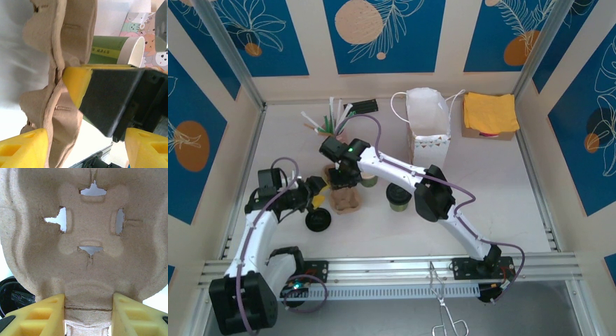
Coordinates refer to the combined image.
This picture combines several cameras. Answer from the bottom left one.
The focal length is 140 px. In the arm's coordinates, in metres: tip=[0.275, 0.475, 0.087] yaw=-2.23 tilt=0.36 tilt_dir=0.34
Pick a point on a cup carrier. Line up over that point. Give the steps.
Cup carrier: pixel (91, 231)
Going straight down, the gripper lands at: (88, 301)
Error right in the picture ≈ -0.006 m, ignoring height (the point only appears right of the landing spot because of the viewpoint)
Error up in the picture ≈ 0.044 m
Picture right, in the arm's axes = (cos(yaw), sin(yaw)) = (cos(-2.23), sin(-2.23)) = (-0.612, -0.790)
Picture up, in the arm's axes = (-sin(yaw), cos(yaw)) = (0.790, -0.612)
Move = error right * picture right + error up * picture up = -0.006 * (-0.612, -0.790) + 0.044 * (0.790, -0.612) = (0.038, -0.022) m
New position = tip + move = (0.275, 0.475) + (0.038, -0.022) = (0.313, 0.453) m
Distance to move = sqrt(0.038^2 + (-0.022)^2) = 0.044 m
Lined up before the move (within 0.02 m)? 0.044 >= 0.02, so no
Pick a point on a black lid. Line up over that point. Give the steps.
Black lid: pixel (11, 295)
Going straight down, the gripper lands at: (88, 301)
Error right in the picture ≈ -0.133 m
Error up in the picture ≈ -0.057 m, ignoring height (the point only appears above the landing spot because of the viewpoint)
Picture right, in the arm's axes = (cos(yaw), sin(yaw)) = (cos(-2.23), sin(-2.23)) = (-0.612, -0.790)
Picture up, in the arm's axes = (-sin(yaw), cos(yaw)) = (0.790, -0.612)
Move = error right * picture right + error up * picture up = -0.133 * (-0.612, -0.790) + (-0.057) * (0.790, -0.612) = (0.036, 0.140) m
New position = tip + move = (0.275, 0.475) + (0.036, 0.140) = (0.311, 0.615) m
Distance to move = sqrt(0.036^2 + 0.140^2) = 0.145 m
Lined up before the move (within 0.02 m)? 0.145 >= 0.02, so no
